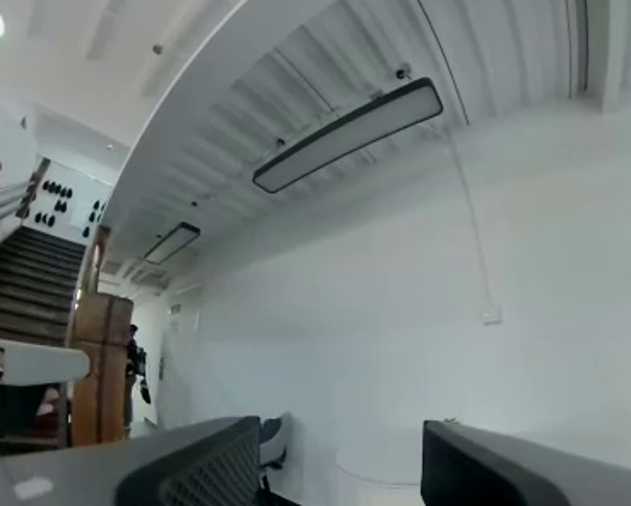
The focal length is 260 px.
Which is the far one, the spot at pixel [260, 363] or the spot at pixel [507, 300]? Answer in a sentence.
Measured from the camera, the farther of the spot at pixel [260, 363] and the spot at pixel [507, 300] is the spot at pixel [260, 363].

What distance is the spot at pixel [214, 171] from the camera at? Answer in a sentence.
Looking through the camera, the spot at pixel [214, 171] is about 2.03 m away.

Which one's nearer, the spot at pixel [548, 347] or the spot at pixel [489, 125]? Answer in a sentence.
Looking at the spot at pixel [548, 347] and the spot at pixel [489, 125], the camera sits closer to the spot at pixel [548, 347].

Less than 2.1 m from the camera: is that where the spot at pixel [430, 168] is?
yes

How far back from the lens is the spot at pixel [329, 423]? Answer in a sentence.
In camera coordinates, the spot at pixel [329, 423] has a depth of 1.37 m.

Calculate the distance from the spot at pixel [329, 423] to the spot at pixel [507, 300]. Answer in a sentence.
The vector from the spot at pixel [329, 423] to the spot at pixel [507, 300] has a length of 1.24 m.

